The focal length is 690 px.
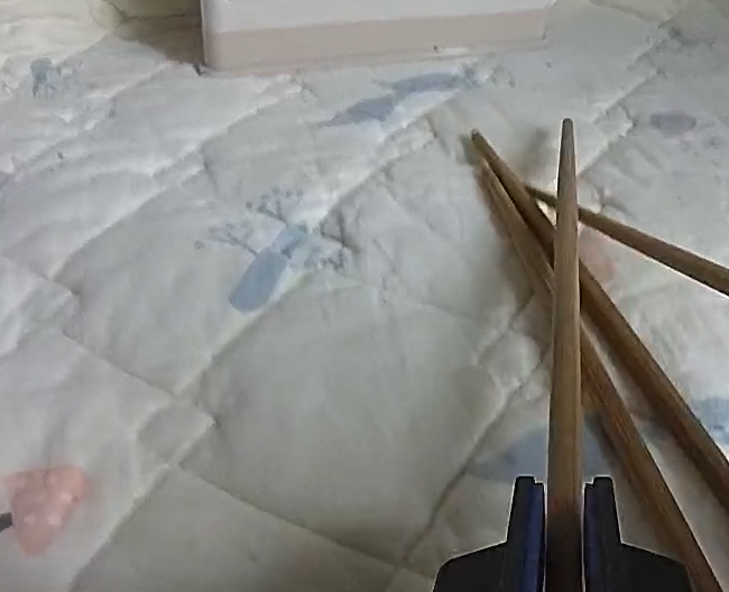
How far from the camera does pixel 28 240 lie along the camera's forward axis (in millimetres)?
235

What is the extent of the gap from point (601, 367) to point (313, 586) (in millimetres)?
96

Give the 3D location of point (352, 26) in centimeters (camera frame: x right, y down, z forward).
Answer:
(-1.2, -13.2, 32.7)

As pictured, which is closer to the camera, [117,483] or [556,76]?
[117,483]

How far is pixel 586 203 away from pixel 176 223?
149 mm

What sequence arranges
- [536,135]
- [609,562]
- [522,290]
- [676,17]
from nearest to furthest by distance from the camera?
[609,562], [522,290], [536,135], [676,17]

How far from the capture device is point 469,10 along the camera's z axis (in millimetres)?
337

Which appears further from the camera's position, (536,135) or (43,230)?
(536,135)

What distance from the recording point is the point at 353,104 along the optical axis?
302 mm

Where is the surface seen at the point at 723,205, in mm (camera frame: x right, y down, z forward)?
(139, -37, 244)

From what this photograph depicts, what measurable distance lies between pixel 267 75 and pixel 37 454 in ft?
0.723

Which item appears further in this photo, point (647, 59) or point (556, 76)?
point (647, 59)

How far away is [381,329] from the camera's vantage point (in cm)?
19.7

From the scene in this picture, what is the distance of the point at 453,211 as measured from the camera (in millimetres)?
239

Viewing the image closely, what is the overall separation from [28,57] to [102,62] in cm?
6.0

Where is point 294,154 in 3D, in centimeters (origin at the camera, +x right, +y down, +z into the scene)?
(-2.9, -5.5, 27.1)

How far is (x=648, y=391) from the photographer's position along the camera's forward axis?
0.172 m

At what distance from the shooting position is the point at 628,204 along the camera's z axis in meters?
0.242

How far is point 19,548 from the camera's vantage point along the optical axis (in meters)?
0.146

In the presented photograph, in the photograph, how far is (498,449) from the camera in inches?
6.46

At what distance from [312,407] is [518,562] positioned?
0.092 m

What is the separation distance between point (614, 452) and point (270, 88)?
235 millimetres

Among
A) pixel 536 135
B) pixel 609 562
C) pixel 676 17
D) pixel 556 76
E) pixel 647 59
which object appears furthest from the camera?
pixel 676 17
